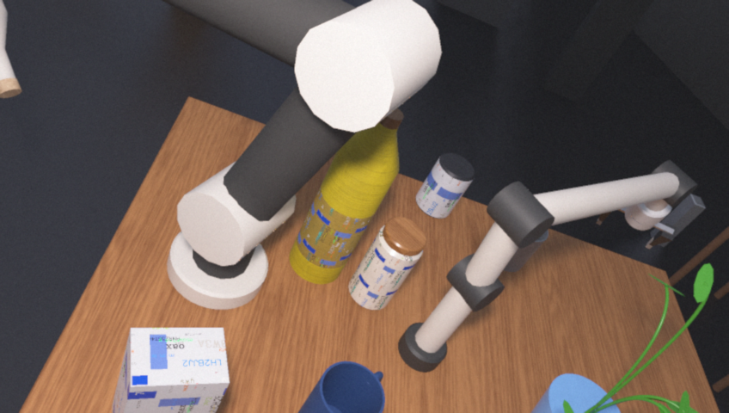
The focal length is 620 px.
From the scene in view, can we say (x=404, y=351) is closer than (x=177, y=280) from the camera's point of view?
No

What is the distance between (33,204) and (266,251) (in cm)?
94.4

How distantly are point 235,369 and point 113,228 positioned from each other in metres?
0.980

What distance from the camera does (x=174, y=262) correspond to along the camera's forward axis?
2.794ft

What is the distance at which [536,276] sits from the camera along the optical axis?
1187 mm

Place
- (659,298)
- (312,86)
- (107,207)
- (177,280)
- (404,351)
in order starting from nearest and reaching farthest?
(312,86), (177,280), (404,351), (659,298), (107,207)

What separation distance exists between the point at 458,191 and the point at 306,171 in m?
0.500

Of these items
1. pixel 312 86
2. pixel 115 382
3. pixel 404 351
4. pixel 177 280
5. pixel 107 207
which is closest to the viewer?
pixel 312 86

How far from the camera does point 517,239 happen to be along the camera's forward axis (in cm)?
70.1

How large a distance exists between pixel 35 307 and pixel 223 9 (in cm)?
109.8

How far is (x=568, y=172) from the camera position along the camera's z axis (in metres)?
2.787

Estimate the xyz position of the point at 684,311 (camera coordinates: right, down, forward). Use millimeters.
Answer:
(1228, 401, 2386)

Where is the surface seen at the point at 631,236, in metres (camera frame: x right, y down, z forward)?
(1.123, 0.125, 2.615)

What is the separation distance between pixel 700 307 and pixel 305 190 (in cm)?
64.8

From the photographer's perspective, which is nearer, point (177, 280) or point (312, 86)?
point (312, 86)

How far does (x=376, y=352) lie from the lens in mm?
921

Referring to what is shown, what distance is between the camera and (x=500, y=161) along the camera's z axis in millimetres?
2631

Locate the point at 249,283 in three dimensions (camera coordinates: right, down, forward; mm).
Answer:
(-161, 108, 875)

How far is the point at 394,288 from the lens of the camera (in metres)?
0.938

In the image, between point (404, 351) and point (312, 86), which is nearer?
point (312, 86)

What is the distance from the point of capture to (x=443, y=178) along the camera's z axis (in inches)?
44.54

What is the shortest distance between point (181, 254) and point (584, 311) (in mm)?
745

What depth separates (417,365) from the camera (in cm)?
91.2
